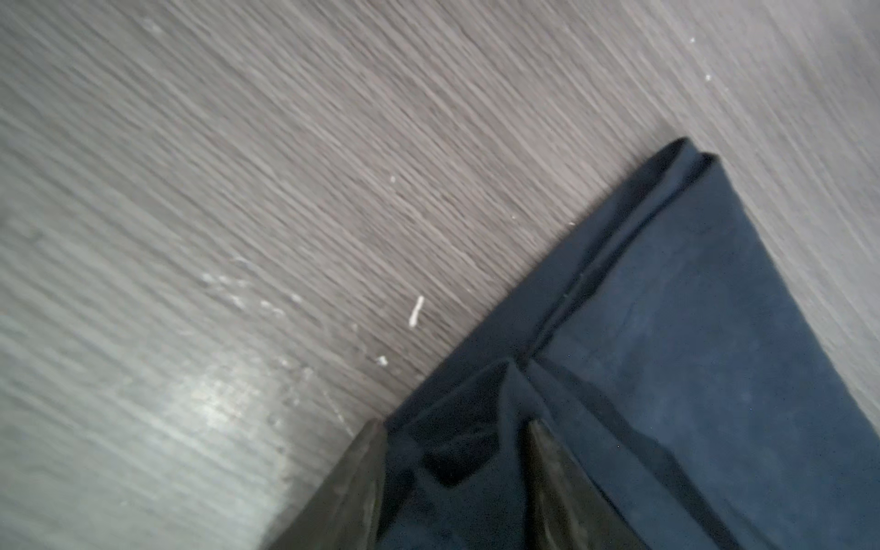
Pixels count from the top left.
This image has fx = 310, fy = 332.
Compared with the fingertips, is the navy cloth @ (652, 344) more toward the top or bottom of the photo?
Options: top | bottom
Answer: top
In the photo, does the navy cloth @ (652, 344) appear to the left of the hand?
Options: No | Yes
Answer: No
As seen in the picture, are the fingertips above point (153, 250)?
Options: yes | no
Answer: no
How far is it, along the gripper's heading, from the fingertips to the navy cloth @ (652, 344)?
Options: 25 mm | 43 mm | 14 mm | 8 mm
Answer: 25 mm
